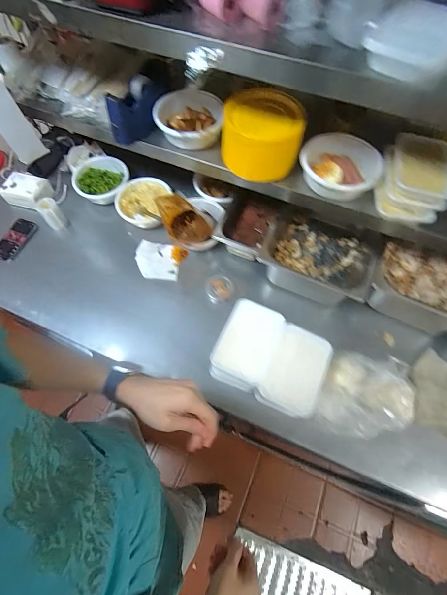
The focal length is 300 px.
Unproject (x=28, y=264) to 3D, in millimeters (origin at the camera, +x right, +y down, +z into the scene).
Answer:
(-590, -99, 911)

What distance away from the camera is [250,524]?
1265 mm

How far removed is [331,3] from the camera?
0.47 m

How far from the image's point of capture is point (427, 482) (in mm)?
648

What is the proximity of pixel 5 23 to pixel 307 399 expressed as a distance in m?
1.41

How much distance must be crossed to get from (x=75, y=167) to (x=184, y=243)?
1.588ft

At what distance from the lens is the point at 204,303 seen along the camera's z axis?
0.82 m

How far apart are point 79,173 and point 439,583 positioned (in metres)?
2.00

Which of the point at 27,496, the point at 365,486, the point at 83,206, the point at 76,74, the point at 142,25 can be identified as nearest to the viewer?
the point at 27,496

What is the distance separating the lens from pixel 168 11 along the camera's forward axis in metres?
0.53

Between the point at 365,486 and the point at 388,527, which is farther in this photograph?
the point at 388,527

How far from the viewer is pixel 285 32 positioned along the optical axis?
52.1 cm

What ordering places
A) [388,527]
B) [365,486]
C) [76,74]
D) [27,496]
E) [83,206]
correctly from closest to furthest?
1. [27,496]
2. [365,486]
3. [76,74]
4. [83,206]
5. [388,527]

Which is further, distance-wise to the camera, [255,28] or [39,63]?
[39,63]

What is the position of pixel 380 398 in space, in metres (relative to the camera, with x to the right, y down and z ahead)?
(0.322, 0.207, 0.617)

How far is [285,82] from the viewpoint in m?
0.51

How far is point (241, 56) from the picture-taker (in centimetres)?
49.6

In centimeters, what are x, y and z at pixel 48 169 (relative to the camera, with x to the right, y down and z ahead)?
(-67.0, -49.1, 115.4)

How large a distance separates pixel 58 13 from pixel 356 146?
649 mm

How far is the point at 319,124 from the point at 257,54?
296 millimetres

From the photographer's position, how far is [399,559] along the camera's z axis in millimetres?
1217

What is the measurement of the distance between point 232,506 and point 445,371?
1035 mm

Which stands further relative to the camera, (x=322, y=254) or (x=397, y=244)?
(x=322, y=254)
